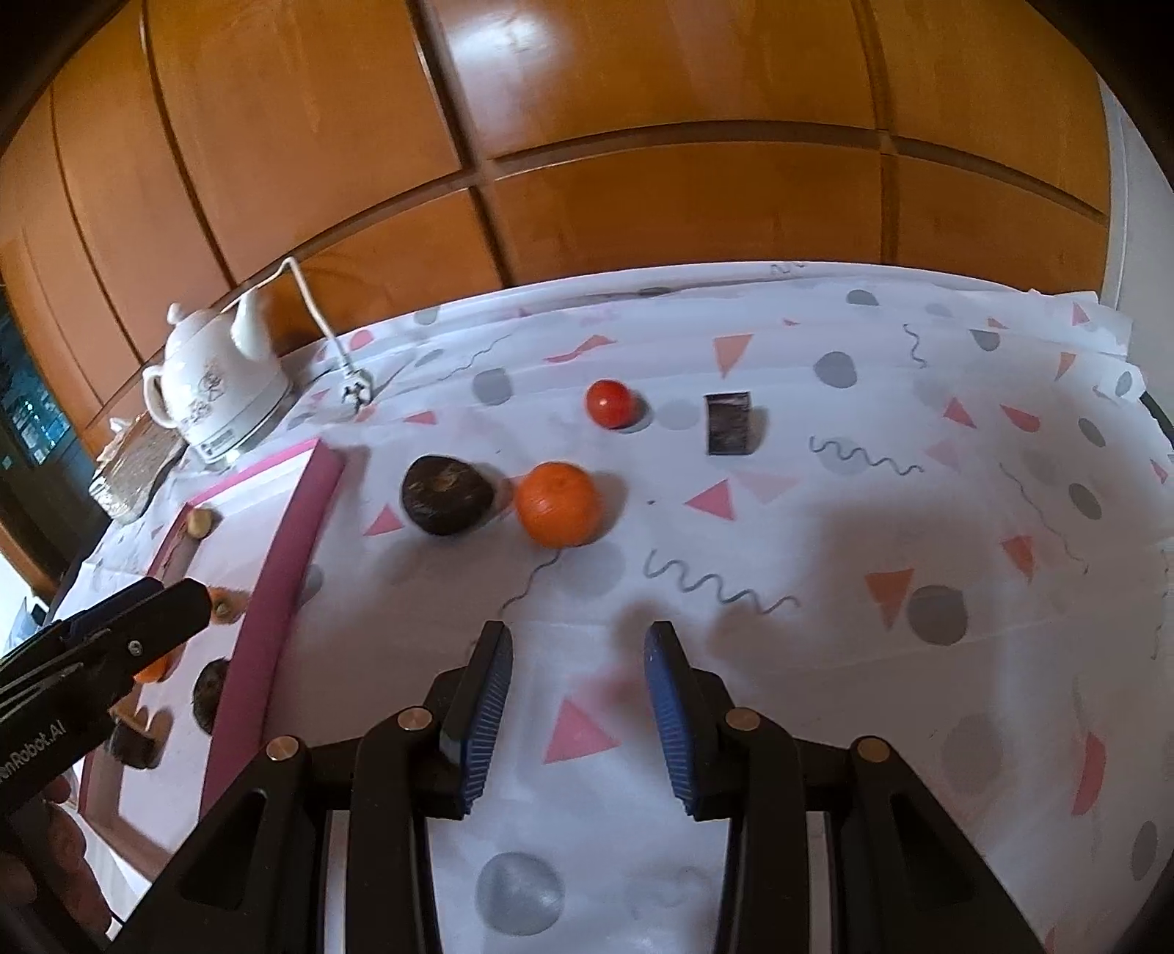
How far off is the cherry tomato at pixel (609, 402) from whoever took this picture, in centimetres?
Estimated at 25.7 cm.
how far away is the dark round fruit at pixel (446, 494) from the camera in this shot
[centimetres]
Somewhere near 22.4 cm.
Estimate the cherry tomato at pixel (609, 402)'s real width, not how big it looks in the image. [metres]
Somewhere near 0.030 m.
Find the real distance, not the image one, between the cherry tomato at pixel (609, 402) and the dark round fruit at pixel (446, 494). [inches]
Just about 4.2 in.
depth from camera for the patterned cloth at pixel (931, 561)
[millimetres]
About 156 mm from the camera.
